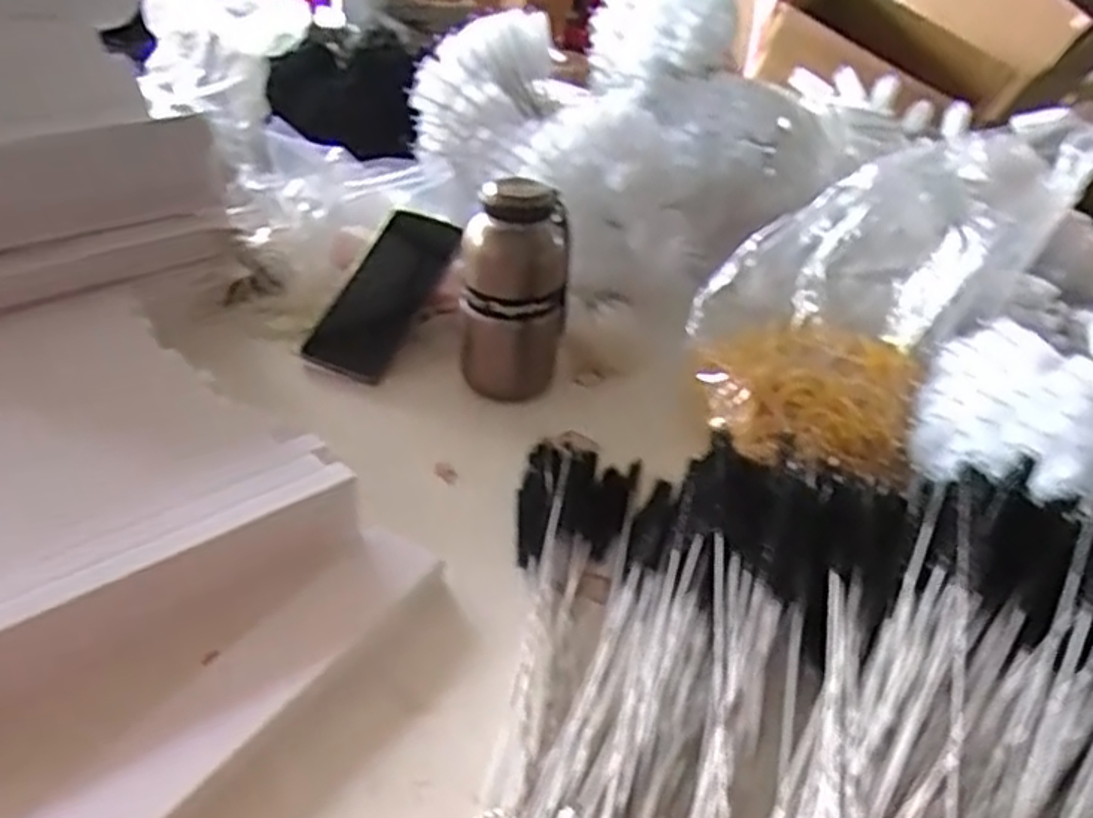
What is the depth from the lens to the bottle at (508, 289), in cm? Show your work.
Edges: (518, 177), (511, 402)
Actual size parallel to the image plane ≈ 18.0 cm
Size in pixels = √((518 - 511)² + (402 - 177)²) = 225 px
Focal length ≈ 920 px
Distance = focal length × actual size / size in pixels = 920 × 18.0 / 225 = 73.6 cm
